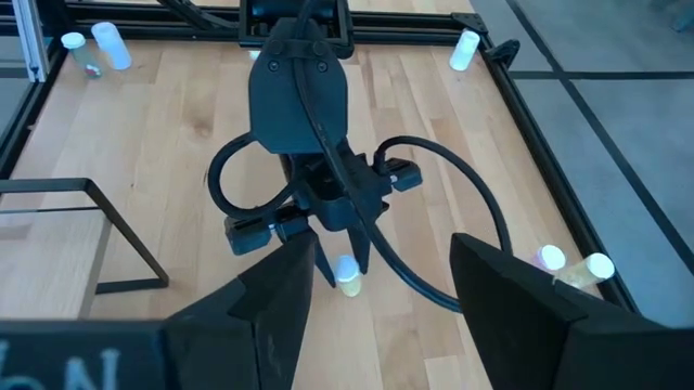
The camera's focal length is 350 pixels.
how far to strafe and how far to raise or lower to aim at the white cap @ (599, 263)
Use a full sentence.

To aim the arm at the white cap @ (599, 263), jog it 27.0 cm right and 15.4 cm down.

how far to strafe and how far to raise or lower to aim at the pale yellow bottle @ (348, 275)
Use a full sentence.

To aim the arm at the pale yellow bottle @ (348, 275), jog it 0.8 cm left and 14.1 cm down.

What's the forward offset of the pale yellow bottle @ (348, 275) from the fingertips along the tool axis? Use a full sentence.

Counting only the direction the gripper points, the pale yellow bottle @ (348, 275) is ahead of the jaw tips by 19.3 cm.

